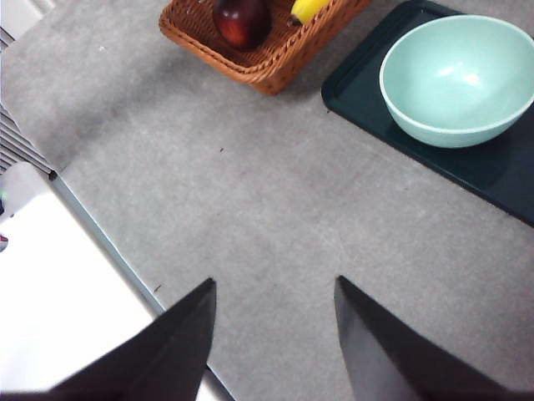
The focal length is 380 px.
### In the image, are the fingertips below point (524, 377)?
no

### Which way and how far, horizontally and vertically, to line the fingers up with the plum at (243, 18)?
0.03 meters to the left; 0.11 meters up

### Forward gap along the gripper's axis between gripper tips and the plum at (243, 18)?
0.35 meters

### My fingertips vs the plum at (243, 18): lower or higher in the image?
lower

